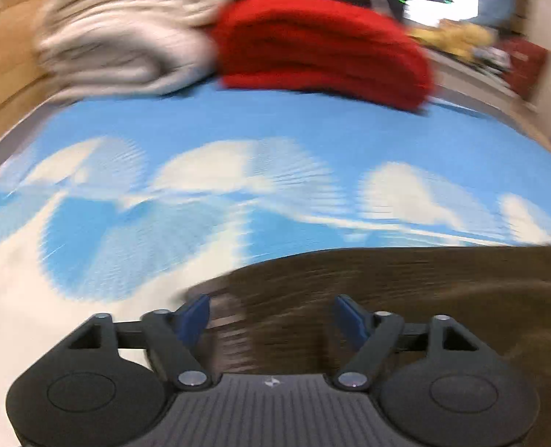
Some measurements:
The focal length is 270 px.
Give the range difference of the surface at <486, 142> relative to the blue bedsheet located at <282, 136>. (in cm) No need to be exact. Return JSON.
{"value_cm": 12}
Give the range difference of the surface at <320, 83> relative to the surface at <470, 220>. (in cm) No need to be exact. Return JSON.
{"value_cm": 21}
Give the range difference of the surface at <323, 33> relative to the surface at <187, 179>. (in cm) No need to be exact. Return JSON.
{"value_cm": 10}
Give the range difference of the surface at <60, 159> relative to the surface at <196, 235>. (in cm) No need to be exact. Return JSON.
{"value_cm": 8}
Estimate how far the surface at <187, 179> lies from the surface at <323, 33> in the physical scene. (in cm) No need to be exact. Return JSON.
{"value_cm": 42}
